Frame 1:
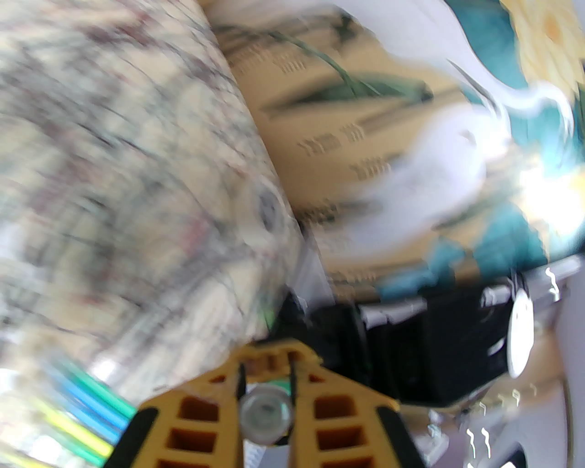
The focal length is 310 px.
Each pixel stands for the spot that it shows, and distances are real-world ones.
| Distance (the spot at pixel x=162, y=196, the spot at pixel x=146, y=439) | 32.5 cm |
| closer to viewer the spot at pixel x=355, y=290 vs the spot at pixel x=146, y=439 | The spot at pixel x=146, y=439 |
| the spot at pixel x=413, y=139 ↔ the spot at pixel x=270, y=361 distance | 58.5 cm |
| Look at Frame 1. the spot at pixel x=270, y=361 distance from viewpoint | 14.7 cm |
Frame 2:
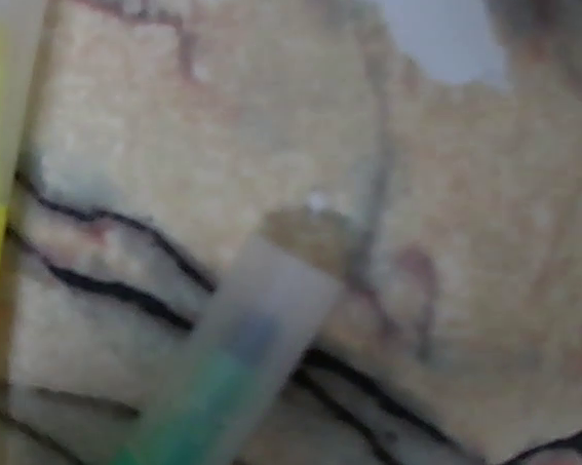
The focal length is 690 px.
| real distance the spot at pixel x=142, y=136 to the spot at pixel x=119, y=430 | 4.5 cm |
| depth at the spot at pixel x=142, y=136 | 9.9 cm |
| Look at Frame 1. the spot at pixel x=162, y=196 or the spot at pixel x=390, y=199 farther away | The spot at pixel x=390, y=199 |
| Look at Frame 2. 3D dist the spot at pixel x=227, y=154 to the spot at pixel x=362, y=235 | 2.4 cm |
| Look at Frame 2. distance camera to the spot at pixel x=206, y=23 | 9.9 cm |
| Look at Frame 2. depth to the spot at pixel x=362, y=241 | 10.4 cm |
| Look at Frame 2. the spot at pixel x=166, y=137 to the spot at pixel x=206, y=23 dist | 1.8 cm |
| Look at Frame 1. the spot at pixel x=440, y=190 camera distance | 60.9 cm |
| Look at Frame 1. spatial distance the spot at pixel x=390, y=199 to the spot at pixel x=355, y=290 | 29.4 cm |
